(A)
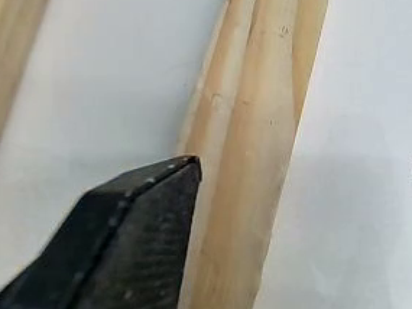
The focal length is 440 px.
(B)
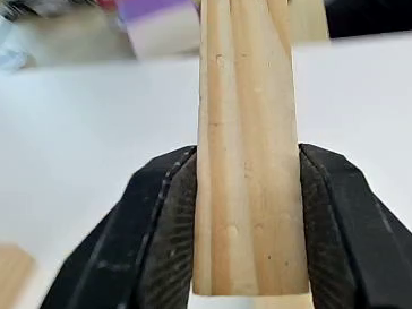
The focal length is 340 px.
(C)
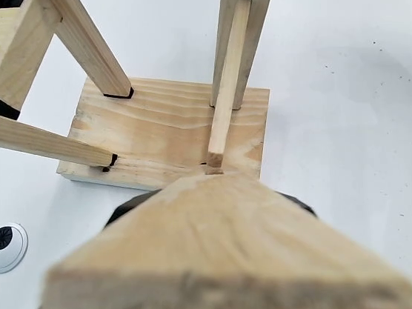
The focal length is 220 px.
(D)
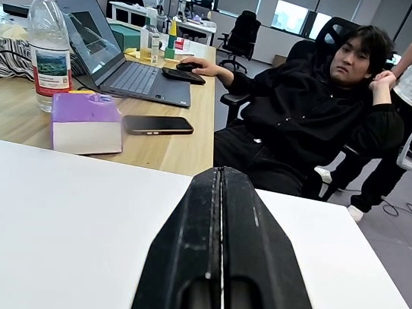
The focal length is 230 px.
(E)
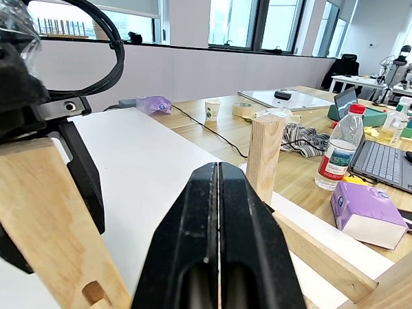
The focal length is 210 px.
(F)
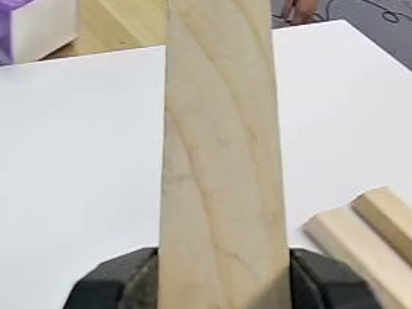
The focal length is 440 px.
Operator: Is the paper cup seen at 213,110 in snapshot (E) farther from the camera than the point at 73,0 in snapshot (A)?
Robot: yes
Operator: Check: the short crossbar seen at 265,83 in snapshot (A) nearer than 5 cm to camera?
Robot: no
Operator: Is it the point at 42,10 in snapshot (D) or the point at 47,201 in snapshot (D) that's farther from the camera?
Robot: point at 42,10 in snapshot (D)
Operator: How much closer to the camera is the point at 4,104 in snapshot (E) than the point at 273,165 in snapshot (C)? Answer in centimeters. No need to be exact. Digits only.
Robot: 19
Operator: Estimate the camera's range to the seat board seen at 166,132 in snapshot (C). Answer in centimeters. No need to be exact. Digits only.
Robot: 25
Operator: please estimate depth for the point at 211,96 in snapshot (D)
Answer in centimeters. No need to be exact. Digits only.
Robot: 84
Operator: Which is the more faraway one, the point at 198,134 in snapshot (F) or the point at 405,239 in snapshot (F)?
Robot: point at 405,239 in snapshot (F)
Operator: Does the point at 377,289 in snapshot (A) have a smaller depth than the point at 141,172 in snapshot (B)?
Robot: no
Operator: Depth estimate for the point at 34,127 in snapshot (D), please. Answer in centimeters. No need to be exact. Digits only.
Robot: 44
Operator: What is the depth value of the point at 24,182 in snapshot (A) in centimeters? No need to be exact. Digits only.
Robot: 13
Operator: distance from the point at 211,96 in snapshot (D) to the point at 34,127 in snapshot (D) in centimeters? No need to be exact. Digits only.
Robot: 54
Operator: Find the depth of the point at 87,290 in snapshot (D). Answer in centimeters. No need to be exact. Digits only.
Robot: 21
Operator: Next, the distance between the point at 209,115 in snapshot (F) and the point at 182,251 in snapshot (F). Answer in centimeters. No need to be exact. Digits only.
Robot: 3
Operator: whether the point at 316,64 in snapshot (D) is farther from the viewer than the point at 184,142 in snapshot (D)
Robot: yes
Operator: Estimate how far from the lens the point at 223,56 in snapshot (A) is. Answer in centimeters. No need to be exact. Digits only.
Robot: 11
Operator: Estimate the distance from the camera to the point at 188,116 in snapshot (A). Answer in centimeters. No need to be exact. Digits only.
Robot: 11
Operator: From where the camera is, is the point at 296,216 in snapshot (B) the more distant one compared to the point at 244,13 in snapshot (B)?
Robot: no
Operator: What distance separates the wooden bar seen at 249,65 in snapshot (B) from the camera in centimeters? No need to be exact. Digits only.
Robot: 10
